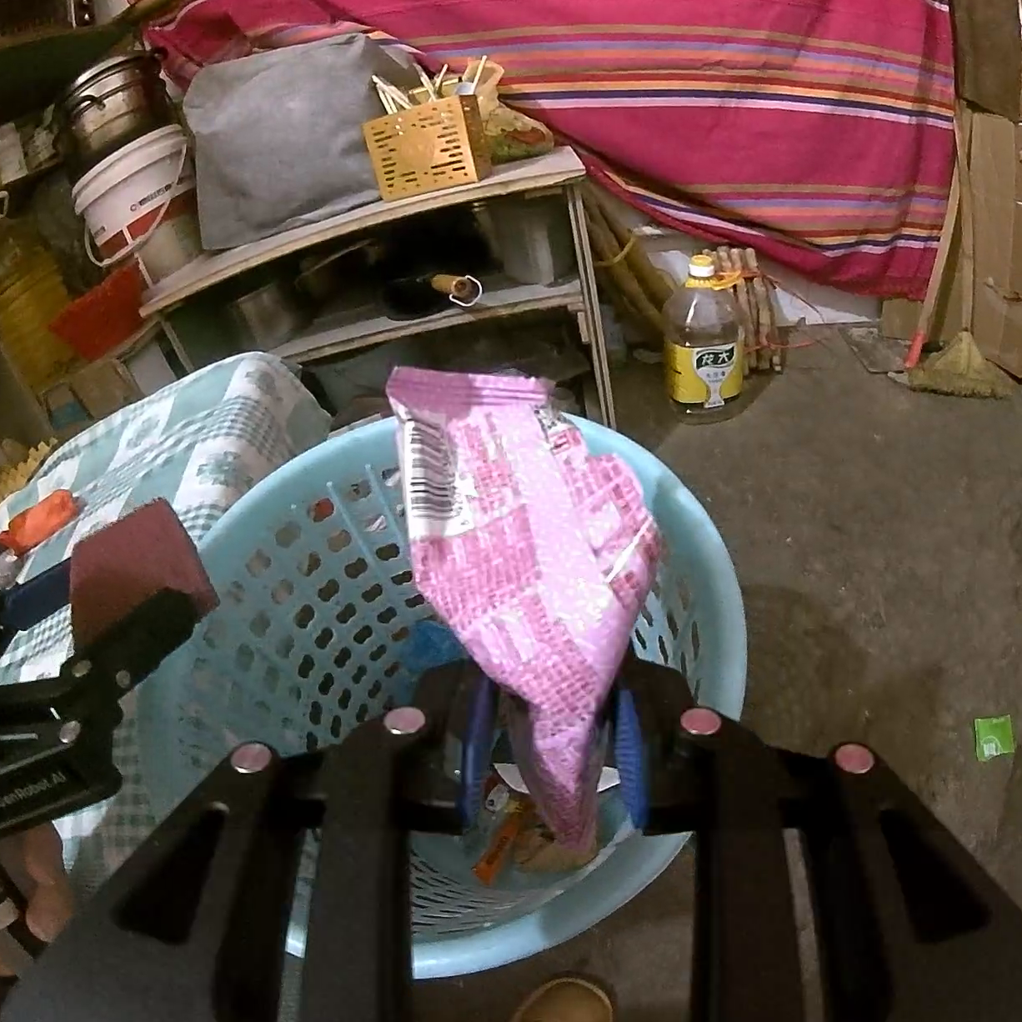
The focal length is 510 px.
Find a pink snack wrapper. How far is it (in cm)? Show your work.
Pixel: (536, 543)
Endpoints: (452, 628), (653, 519)
Span in the image = sqrt((653 - 452)**2 + (628 - 519)**2) = 229 px
Real span ~ 4.6 cm
Distance = focal length * real span / span in the image = 510 * 4.6 / 229 = 10.2 cm
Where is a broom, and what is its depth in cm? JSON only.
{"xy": [957, 370], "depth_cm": 94.2}
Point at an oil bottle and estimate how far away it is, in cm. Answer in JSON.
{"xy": [703, 333], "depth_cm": 92.1}
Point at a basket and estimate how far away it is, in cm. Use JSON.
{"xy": [424, 148], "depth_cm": 57.2}
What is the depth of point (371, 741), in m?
0.070
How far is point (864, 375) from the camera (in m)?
1.077
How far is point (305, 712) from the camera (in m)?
0.262
